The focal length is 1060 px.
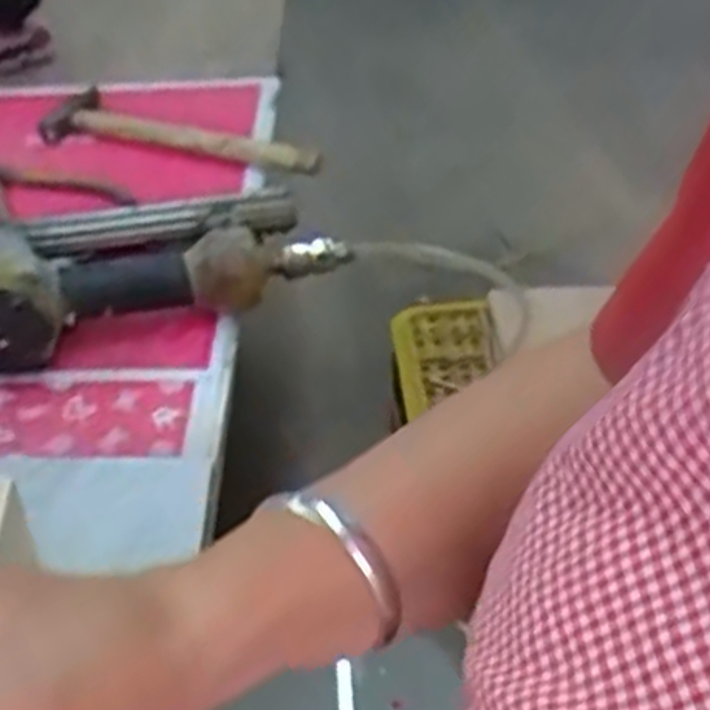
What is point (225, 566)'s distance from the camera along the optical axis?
307 mm

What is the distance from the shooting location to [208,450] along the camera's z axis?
0.585m

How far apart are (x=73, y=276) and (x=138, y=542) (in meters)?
0.193

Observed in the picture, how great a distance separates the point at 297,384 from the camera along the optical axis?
1704mm

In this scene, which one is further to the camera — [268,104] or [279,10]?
[279,10]

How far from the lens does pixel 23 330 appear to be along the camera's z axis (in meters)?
0.622

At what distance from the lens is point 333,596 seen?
31.5cm

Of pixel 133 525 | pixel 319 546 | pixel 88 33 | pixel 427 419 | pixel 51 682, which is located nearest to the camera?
pixel 51 682

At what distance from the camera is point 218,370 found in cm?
64.6

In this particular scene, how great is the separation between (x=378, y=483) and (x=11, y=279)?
344 millimetres

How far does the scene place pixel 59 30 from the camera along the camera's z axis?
3.450ft

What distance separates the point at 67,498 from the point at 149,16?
37.82 inches

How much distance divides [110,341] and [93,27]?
0.600 metres

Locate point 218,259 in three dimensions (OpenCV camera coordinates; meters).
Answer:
(-0.086, -0.060, 0.667)

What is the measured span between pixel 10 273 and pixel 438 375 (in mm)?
704

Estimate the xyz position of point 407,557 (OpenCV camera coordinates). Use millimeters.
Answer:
(17, 66, 340)

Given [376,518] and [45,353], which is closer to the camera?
[376,518]

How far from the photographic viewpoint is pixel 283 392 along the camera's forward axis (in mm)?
1682

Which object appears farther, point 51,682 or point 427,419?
point 427,419

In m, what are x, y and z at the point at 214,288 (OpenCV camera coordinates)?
(-0.088, -0.041, 0.662)

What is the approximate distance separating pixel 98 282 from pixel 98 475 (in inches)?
6.11

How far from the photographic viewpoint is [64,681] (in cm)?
24.8

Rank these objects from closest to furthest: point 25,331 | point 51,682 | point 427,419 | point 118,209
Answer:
point 51,682, point 427,419, point 25,331, point 118,209
